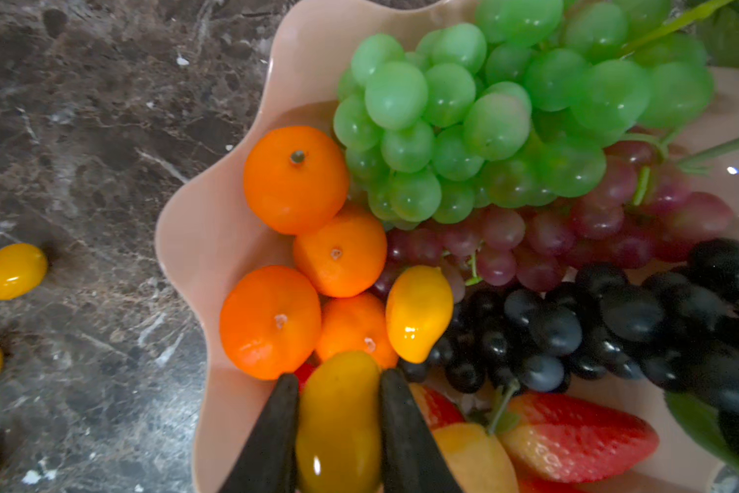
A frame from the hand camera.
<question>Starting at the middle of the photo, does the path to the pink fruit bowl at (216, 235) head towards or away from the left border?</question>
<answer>towards</answer>
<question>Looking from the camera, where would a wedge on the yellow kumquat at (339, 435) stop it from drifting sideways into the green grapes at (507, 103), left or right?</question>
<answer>right</answer>
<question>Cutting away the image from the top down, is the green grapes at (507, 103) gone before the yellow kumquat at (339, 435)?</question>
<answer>yes</answer>
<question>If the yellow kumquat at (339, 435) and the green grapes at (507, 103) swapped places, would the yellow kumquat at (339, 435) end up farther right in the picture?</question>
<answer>yes</answer>
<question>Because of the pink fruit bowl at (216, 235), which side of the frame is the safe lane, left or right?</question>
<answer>right</answer>
